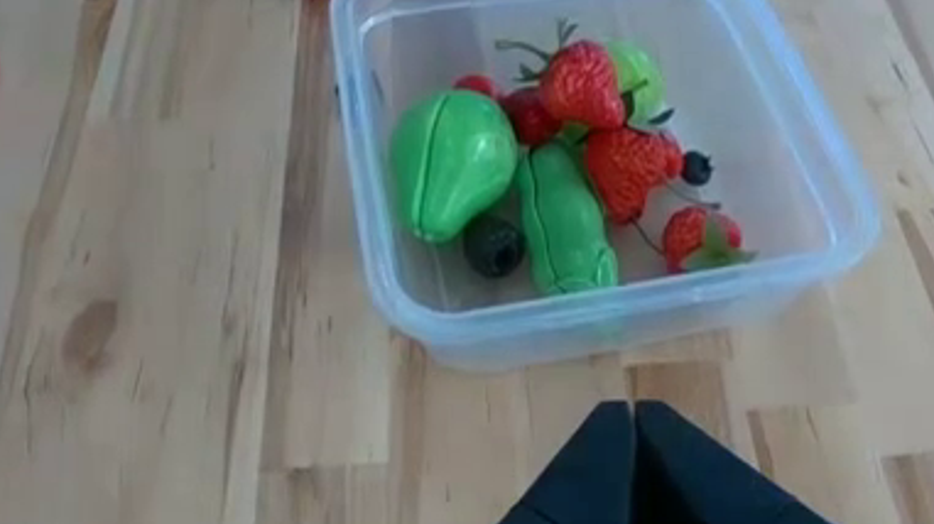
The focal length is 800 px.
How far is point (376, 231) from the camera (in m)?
0.249
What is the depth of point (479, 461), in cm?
28.4
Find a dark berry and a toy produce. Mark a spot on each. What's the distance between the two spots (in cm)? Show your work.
Dark berry: pixel (491, 238), depth: about 31.5 cm
Toy produce: pixel (454, 140), depth: about 30.3 cm
Difference across the image: about 3.9 cm
Depth difference = 31.5 - 30.3 = 1.2 cm
Total distance = sqrt(difference across the image^2 + depth difference^2) = sqrt(3.9^2 + 1.2^2) = 4.1 cm
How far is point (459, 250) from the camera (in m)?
0.328
